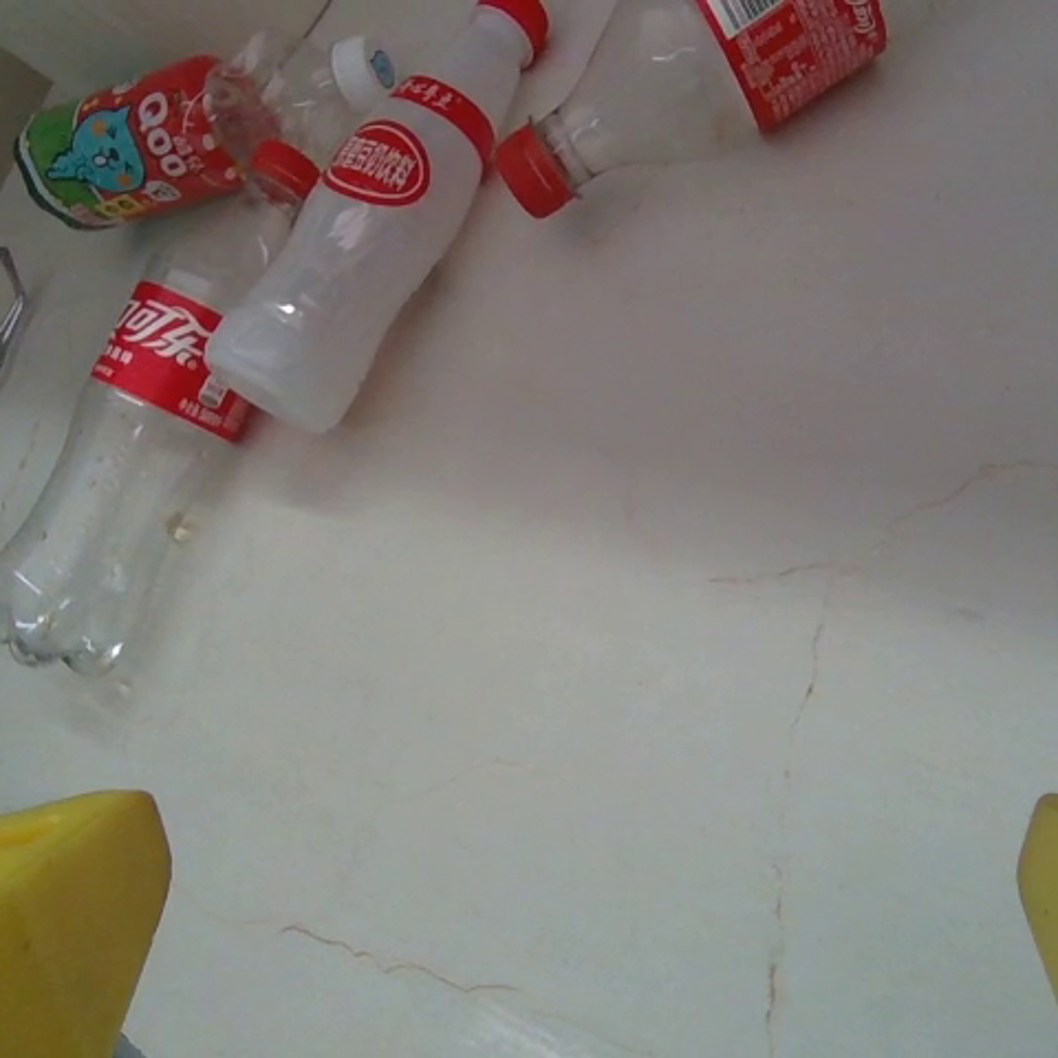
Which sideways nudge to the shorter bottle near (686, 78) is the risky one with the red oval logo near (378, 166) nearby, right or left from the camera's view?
Left
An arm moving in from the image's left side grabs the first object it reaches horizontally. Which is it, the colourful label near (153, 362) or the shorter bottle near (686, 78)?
The colourful label
